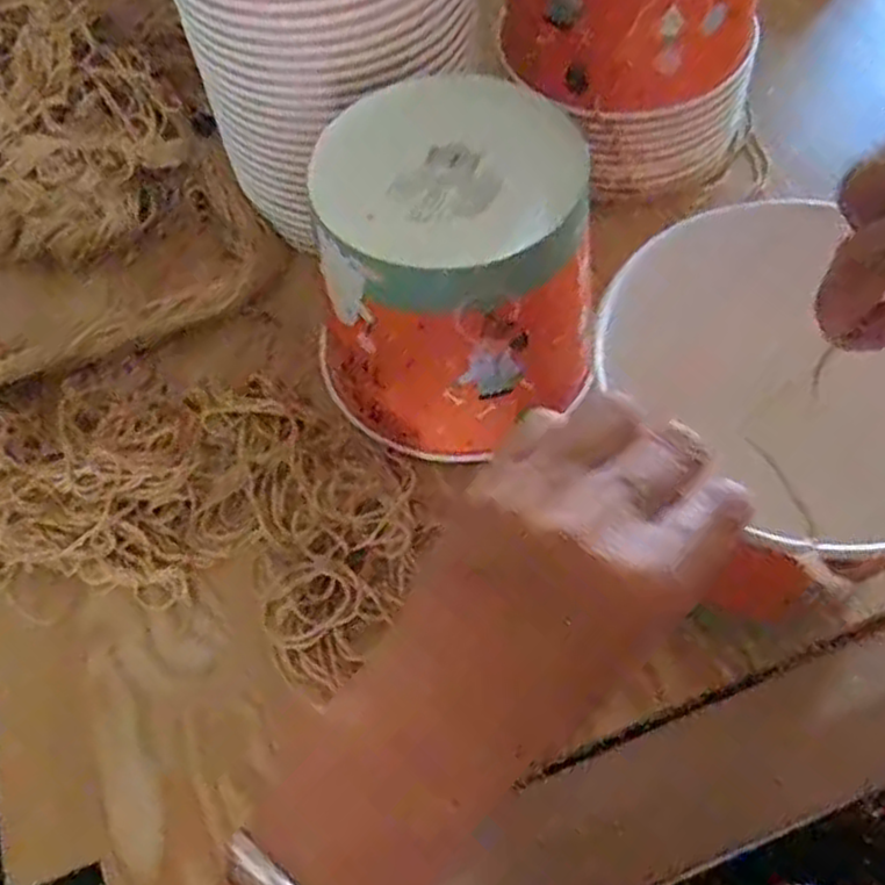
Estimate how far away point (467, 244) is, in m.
0.368
